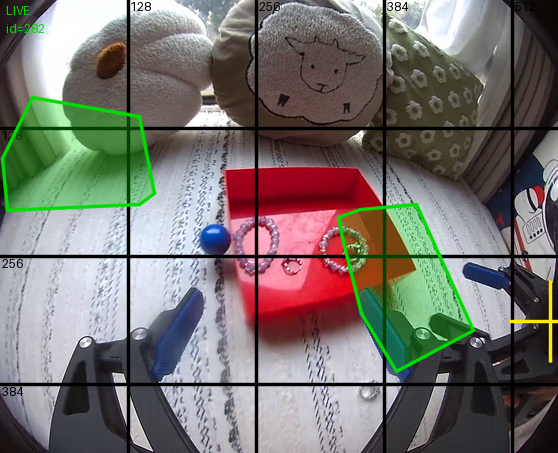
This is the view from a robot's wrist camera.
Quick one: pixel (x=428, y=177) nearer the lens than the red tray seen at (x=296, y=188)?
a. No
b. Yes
a.
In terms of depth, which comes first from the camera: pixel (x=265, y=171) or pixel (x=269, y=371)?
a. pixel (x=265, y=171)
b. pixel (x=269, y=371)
b.
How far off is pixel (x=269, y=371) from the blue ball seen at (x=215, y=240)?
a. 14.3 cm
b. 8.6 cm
a.
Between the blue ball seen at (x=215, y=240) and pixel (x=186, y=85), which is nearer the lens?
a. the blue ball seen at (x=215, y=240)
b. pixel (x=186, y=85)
a.
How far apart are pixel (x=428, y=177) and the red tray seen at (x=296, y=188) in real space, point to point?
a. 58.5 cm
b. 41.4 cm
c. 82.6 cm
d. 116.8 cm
b.
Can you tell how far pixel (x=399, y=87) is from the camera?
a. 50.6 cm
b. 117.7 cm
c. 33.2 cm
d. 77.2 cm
c.
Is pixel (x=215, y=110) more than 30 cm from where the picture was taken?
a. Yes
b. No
a.
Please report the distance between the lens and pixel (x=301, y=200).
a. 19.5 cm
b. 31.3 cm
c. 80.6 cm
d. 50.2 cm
b.
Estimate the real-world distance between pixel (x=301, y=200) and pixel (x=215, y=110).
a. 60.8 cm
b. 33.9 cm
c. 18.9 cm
b.
